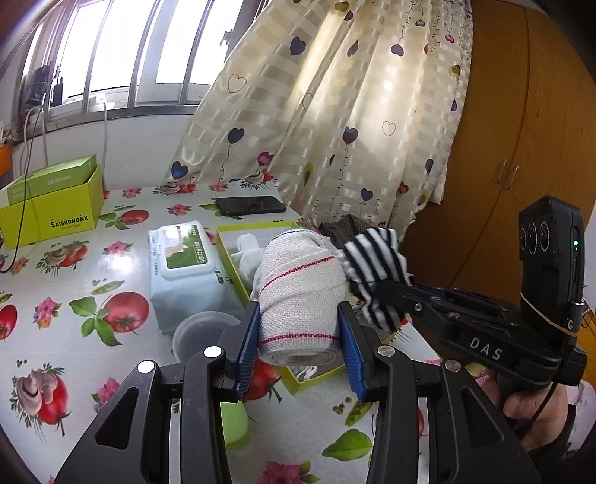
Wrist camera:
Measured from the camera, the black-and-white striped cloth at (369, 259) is 16.7 cm away.
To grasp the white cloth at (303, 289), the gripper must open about 4.3 cm.
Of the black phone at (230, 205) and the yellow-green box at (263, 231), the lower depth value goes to the yellow-green box.
